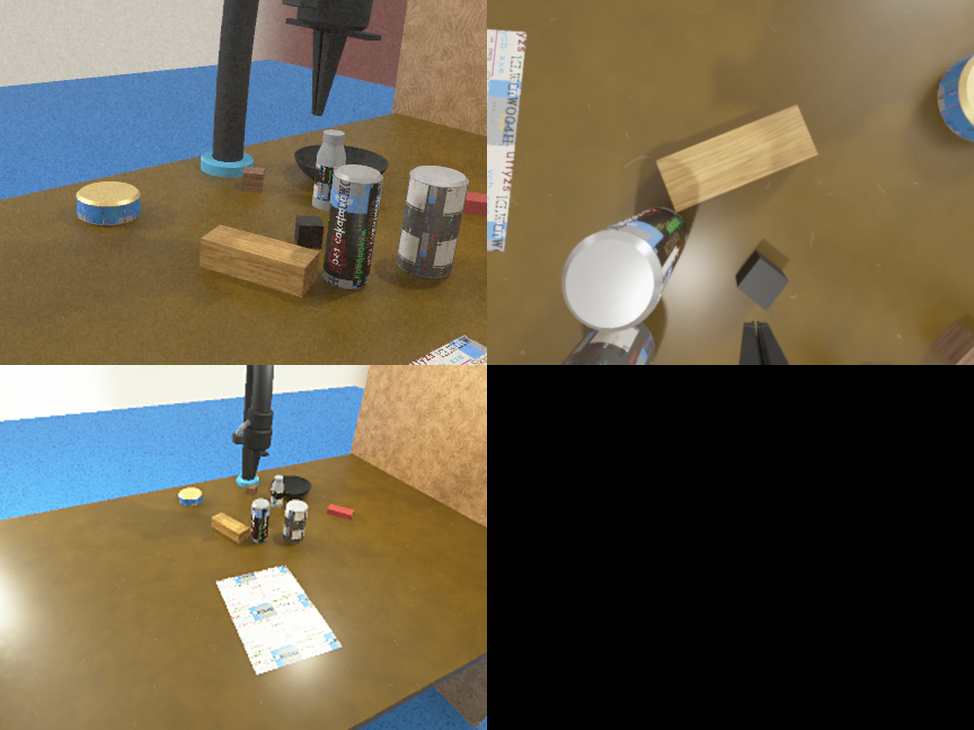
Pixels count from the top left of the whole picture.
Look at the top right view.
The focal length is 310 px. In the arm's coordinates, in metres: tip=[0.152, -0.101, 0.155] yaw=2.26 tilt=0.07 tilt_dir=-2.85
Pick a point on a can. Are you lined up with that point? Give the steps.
Can: pixel (623, 269)
Spot straight below the gripper: (733, 237)
Error right in the image: about -0.063 m
Error up in the image: about 0.010 m (measured in the arm's xy plane; from this camera angle, the point appears below the landing spot)
Image right, in the arm's axes = (cos(yaw), sin(yaw)) = (cos(2.26), sin(2.26)) = (-0.636, 0.772)
Image up, in the arm's axes = (-sin(yaw), cos(yaw)) = (-0.772, -0.636)
Move = error right * image right + error up * image up = -0.063 * (-0.636, 0.772) + 0.010 * (-0.772, -0.636) = (0.032, -0.055) m
Goal = tip + move = (0.152, -0.101) + (0.032, -0.055) = (0.184, -0.156) m
Length of the move = sqrt(0.032^2 + (-0.055)^2) = 0.064 m
Lined up (within 0.02 m)? 0.064 >= 0.02, so no
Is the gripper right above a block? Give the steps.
Block: pixel (761, 280)
Spot straight below the gripper: (733, 237)
Error right in the image: about 0.022 m
Error up in the image: about -0.030 m
Image right, in the arm's axes = (cos(yaw), sin(yaw)) = (cos(2.26), sin(2.26)) = (-0.636, 0.772)
Image up, in the arm's axes = (-sin(yaw), cos(yaw)) = (-0.772, -0.636)
Move = error right * image right + error up * image up = 0.022 * (-0.636, 0.772) + (-0.030) * (-0.772, -0.636) = (0.009, 0.036) m
Goal = tip + move = (0.152, -0.101) + (0.009, 0.036) = (0.161, -0.065) m
Length of the move = sqrt(0.009^2 + 0.036^2) = 0.037 m
Lined up (within 0.02 m)? 0.037 >= 0.02, so no
